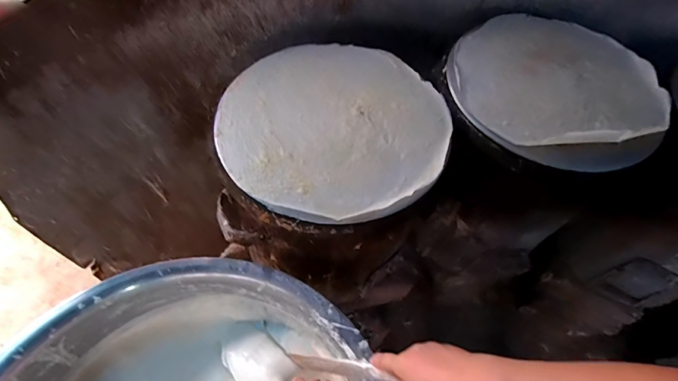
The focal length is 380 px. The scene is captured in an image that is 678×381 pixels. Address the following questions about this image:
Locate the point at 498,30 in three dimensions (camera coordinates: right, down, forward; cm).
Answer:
(31.9, -32.0, 75.6)

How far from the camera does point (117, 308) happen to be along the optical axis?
1.833 feet

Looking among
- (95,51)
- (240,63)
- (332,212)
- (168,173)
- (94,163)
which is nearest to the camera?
(332,212)

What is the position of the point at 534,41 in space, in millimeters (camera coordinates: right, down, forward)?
(377, -289, 732)

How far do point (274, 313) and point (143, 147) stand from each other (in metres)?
0.515

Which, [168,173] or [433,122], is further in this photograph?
[168,173]

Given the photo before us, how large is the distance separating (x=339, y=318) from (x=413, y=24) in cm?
66.6

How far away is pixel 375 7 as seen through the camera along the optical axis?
0.839m

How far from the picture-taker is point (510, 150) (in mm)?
610

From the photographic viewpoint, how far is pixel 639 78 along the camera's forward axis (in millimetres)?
681

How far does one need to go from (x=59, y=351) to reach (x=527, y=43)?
3.047 ft

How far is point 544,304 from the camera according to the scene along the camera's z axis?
1.256 metres

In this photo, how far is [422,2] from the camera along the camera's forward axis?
83.3 centimetres

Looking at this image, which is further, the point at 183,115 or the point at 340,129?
the point at 183,115

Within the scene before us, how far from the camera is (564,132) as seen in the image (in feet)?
1.993

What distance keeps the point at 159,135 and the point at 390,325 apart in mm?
966

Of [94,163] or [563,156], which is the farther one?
[94,163]

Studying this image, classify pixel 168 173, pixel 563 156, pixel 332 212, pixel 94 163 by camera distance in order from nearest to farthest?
pixel 332 212
pixel 563 156
pixel 94 163
pixel 168 173

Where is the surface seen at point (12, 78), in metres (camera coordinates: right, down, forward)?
(-0.503, -0.173, 0.583)

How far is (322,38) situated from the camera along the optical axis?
912 millimetres

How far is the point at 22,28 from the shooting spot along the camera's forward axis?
57.2 cm

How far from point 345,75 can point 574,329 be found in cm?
113.4

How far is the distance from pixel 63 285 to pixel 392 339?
3.830 feet
